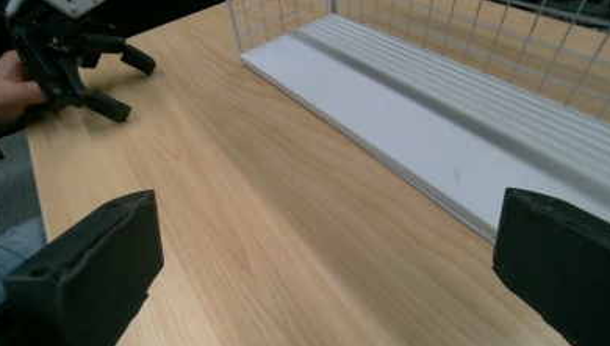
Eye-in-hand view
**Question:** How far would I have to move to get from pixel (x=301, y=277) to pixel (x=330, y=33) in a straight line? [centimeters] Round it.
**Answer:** ~32 cm

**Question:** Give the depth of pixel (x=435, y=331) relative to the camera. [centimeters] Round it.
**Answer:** ~20 cm

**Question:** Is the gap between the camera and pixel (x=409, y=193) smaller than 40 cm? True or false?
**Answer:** True

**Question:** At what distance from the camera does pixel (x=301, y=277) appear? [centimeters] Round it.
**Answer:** ~23 cm

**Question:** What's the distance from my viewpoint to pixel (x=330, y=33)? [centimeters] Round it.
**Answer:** ~43 cm

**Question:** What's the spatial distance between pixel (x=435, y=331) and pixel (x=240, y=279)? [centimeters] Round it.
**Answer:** ~13 cm

